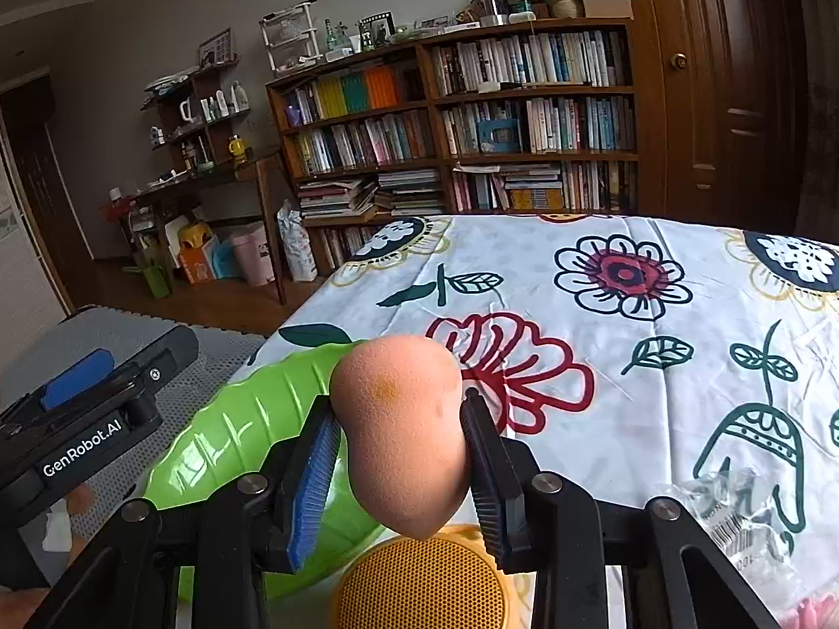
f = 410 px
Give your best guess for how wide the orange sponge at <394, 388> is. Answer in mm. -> 30mm
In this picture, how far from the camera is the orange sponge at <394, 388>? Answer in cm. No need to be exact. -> 10cm
